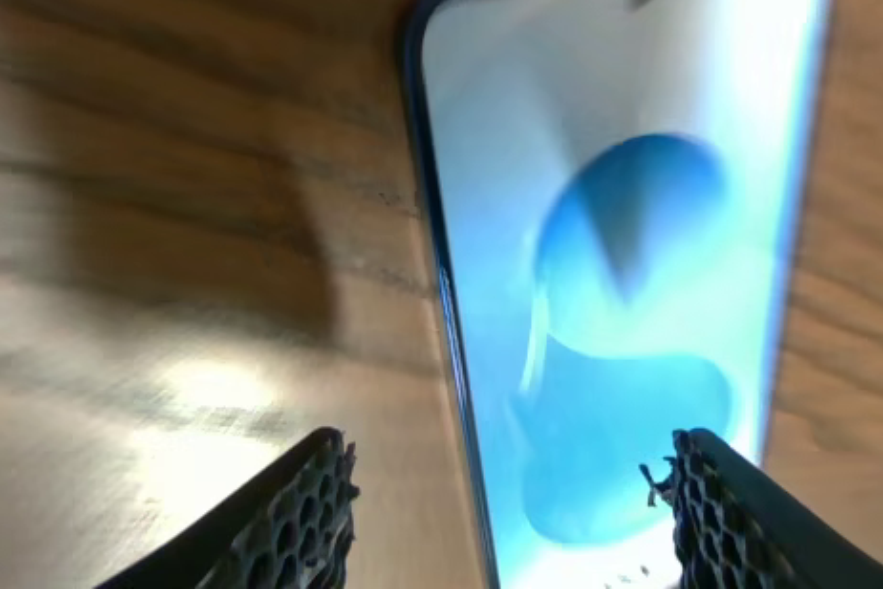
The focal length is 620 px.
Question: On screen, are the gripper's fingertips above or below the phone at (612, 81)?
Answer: Below.

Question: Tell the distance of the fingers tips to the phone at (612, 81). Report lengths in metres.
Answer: 0.063 metres.

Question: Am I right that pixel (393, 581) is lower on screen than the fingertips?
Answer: Yes.

